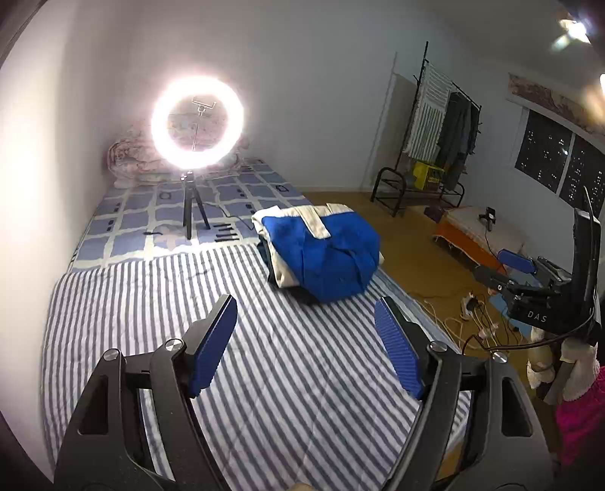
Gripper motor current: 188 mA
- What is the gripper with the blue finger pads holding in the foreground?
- It is not holding anything; its jaws are open and empty.
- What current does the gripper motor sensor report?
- 188 mA
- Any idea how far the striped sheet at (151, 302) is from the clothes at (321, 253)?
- That's roughly 40.9 cm.
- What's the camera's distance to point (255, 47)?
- 106.5 cm or so.
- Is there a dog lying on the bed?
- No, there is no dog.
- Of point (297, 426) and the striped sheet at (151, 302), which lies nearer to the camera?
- Point (297, 426) is nearer.
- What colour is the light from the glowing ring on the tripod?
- The ring gives off white light.
